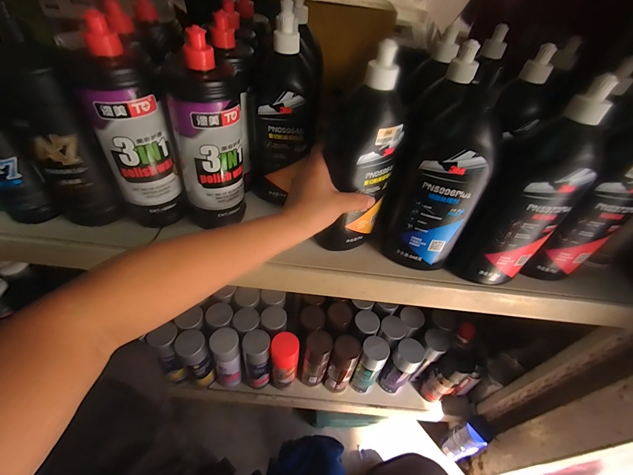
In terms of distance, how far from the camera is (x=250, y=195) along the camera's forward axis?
0.514 metres

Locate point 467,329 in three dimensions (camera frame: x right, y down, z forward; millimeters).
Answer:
(380, 233, 766)

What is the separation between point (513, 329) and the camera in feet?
2.289

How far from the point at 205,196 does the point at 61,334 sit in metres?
0.227

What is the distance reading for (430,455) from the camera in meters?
0.865

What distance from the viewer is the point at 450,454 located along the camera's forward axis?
868mm

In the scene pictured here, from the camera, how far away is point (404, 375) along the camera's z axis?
0.751m

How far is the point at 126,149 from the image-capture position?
34.4 cm

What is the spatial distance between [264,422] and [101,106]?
2.989ft

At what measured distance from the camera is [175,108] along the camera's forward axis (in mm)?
336

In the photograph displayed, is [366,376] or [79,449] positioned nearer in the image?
[79,449]

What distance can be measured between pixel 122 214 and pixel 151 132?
155mm

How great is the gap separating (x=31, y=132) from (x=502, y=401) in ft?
3.167

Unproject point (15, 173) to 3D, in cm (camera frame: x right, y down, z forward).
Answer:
(-36.4, -7.7, 36.8)

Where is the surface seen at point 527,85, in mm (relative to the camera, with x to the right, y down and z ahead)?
(267, -193, 385)

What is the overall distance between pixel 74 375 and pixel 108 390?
0.350 metres

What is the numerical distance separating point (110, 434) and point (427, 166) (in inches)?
22.74

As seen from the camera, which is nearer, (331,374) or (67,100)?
(67,100)

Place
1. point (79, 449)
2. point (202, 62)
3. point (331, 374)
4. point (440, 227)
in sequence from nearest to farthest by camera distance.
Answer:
point (202, 62)
point (440, 227)
point (79, 449)
point (331, 374)

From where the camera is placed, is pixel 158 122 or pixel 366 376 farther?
pixel 366 376

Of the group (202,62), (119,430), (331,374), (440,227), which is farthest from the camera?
(331,374)

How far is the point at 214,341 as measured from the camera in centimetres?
66.7

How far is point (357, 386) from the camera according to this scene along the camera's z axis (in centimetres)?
80.3
